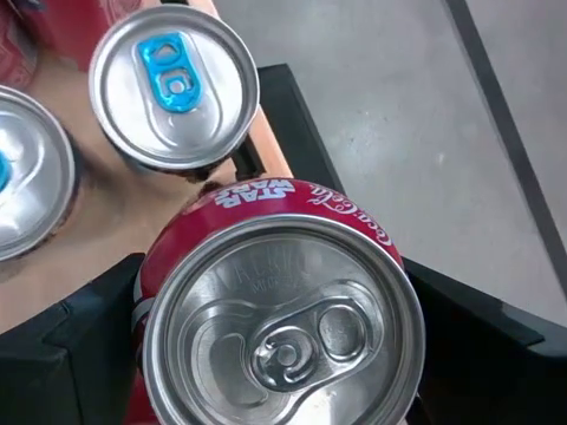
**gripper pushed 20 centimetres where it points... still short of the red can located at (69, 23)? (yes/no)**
no

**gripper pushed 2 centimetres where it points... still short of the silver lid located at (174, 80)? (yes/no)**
yes

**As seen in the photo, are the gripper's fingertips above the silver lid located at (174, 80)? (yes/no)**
No.

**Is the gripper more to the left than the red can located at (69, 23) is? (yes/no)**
no

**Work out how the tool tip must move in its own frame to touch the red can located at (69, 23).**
In the gripper's frame, the offset from the fingertips to the red can located at (69, 23) is 9.0 centimetres left, 7.4 centimetres up and 9.7 centimetres forward.

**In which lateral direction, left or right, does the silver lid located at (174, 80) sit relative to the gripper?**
With the gripper as reference, the silver lid located at (174, 80) sits to the left.

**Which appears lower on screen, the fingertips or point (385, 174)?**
The fingertips are lower in the frame.

